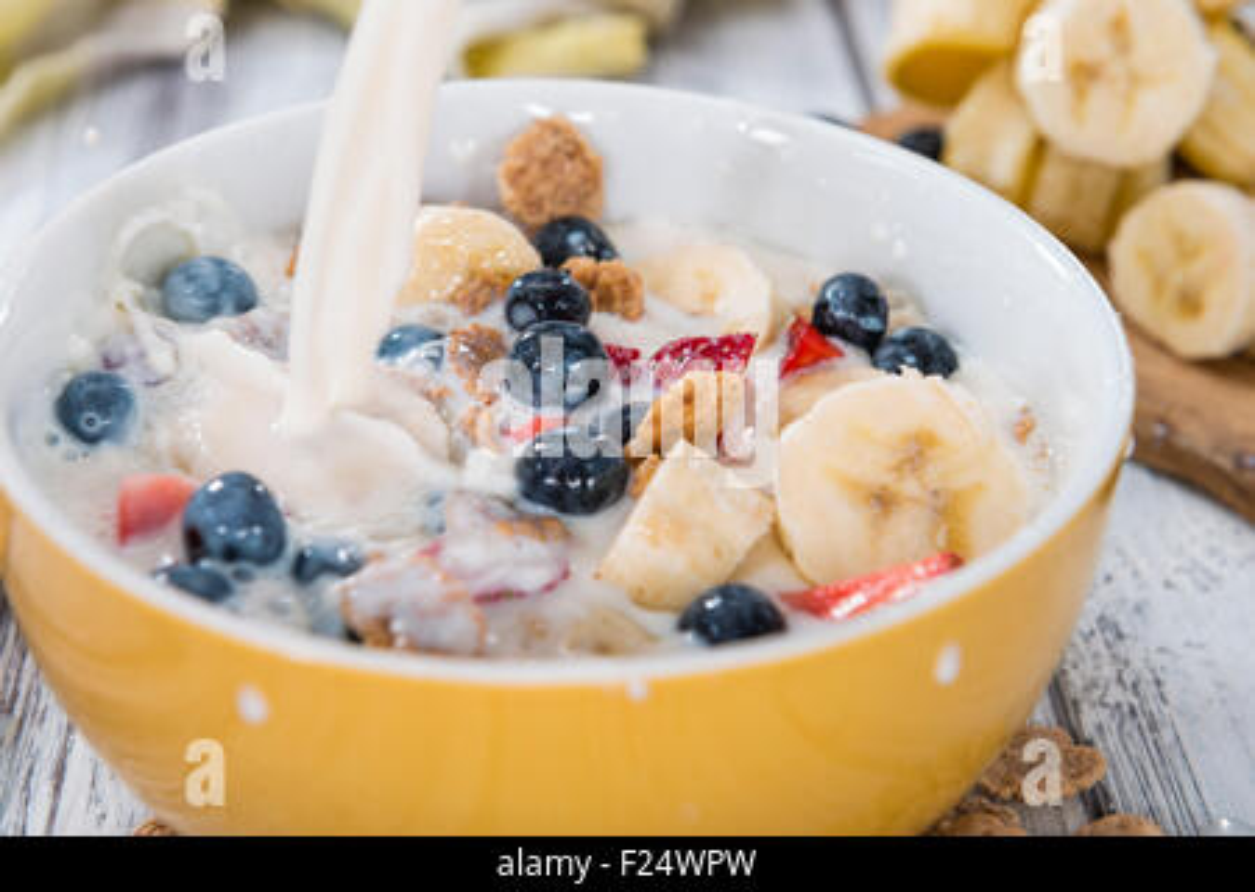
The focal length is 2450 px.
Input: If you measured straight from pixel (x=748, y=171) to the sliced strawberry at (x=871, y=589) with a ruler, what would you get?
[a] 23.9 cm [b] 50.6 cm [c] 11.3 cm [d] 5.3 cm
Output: [c]
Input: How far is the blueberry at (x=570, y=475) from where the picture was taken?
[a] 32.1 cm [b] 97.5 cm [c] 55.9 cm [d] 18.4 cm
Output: [a]
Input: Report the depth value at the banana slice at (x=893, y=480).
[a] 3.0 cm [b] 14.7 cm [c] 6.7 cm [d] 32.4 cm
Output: [d]
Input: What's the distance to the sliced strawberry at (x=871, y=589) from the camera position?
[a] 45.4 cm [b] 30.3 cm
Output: [b]
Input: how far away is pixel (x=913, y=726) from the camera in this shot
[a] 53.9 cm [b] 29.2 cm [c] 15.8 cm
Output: [b]
